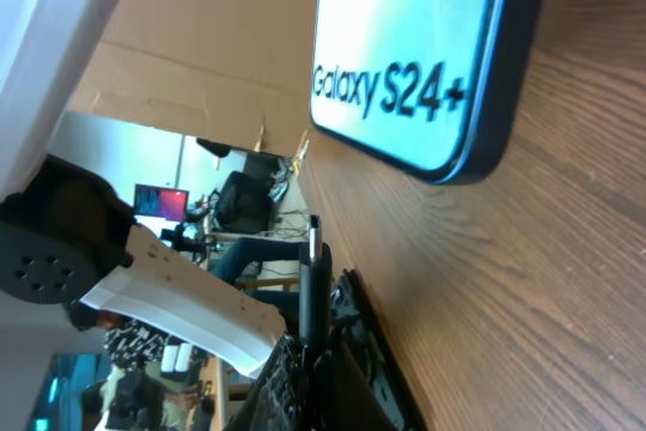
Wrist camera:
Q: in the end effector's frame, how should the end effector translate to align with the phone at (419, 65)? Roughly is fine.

Right: 0.02 m; up: 0.07 m

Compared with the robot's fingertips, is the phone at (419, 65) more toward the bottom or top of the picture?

Top

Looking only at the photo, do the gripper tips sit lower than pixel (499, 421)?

No

